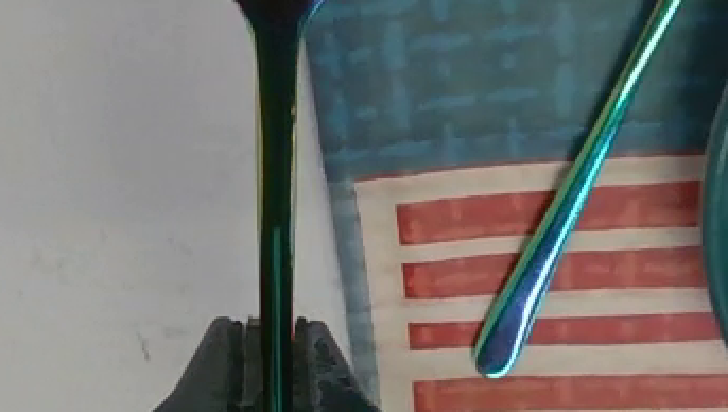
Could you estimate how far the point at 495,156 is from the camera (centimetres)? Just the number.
22.0
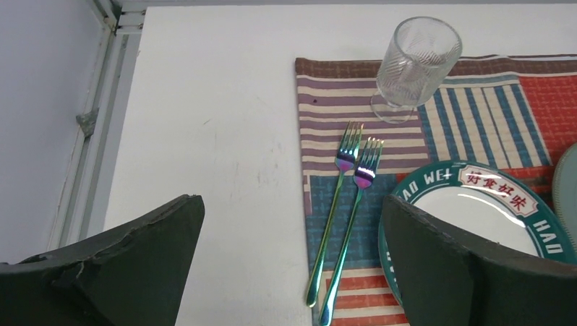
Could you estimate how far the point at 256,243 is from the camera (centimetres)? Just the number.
33.2
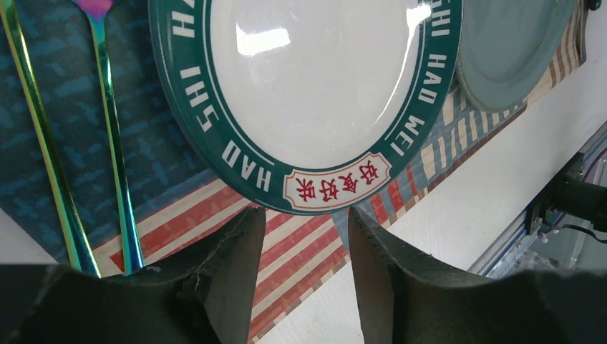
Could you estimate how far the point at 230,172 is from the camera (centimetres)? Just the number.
15.0
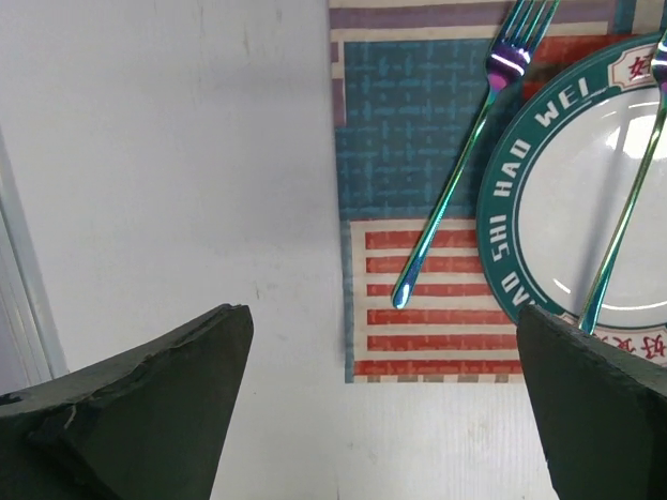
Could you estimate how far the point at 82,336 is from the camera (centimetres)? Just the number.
37.2
